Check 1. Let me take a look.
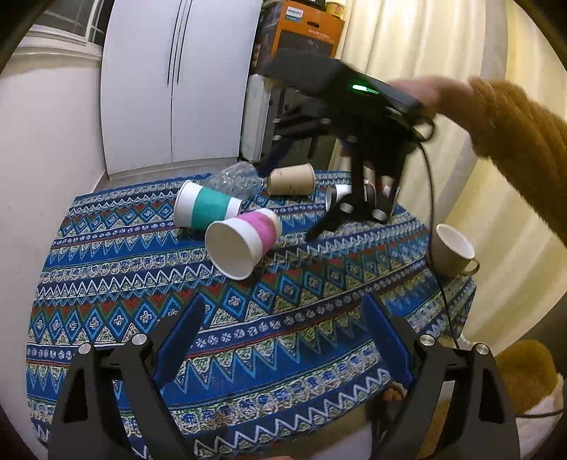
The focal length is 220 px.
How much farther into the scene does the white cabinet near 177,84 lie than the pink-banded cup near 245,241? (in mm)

768 mm.

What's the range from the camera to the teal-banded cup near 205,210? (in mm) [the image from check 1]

292 mm.

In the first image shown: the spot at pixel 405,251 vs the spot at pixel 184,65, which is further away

The spot at pixel 184,65.

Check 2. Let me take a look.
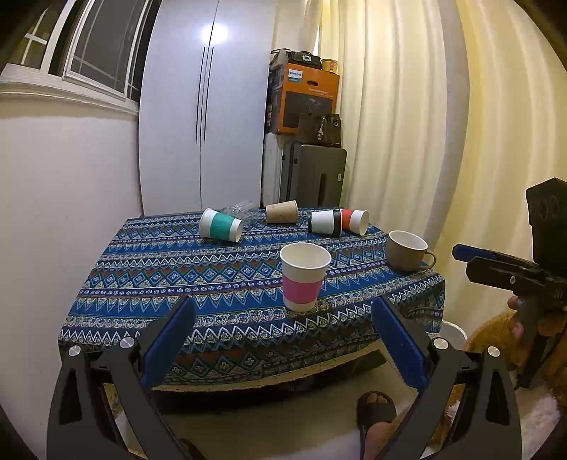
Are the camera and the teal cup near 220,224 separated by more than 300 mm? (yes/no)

Yes.

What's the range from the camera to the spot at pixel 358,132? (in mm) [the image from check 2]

1245 mm.

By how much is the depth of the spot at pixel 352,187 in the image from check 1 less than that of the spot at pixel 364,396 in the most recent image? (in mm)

345 mm.

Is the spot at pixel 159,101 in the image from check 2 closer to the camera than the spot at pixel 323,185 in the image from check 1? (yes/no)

No.

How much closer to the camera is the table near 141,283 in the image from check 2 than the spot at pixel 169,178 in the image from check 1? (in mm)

940 mm.

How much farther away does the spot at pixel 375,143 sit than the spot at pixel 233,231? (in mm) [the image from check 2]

674 mm.

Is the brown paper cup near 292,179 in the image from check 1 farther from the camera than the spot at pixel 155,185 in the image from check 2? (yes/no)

No.

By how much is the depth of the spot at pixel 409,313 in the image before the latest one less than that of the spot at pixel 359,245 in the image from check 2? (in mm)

293 mm.

